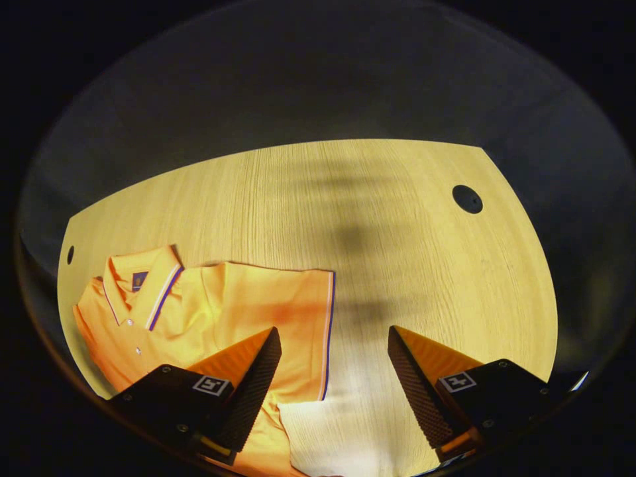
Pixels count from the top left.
Input: Camera distance of the orange polo shirt at column 214, row 311 in meters?
Output: ~0.205 m.
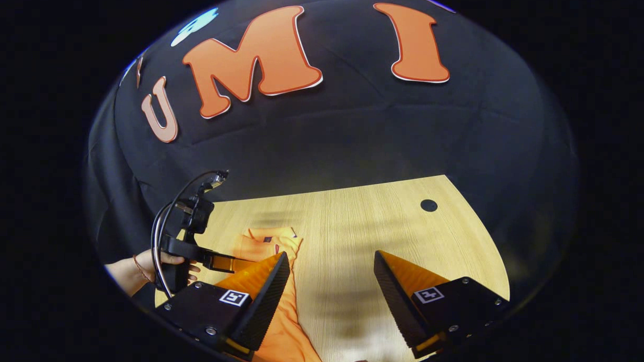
Input: Camera distance of the point at column 361, row 103 in meters?
Output: ~0.350 m.
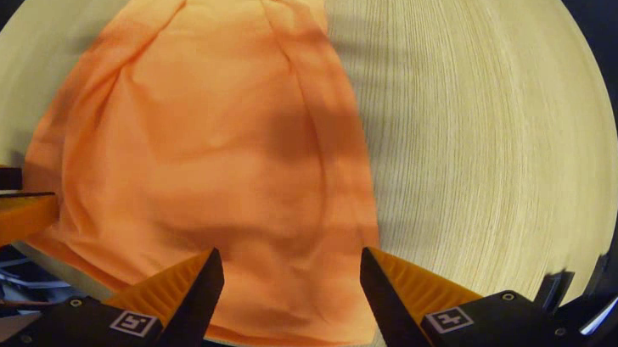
Input: Camera distance of the table at column 486, row 111 in meters?
Output: ~0.199 m.
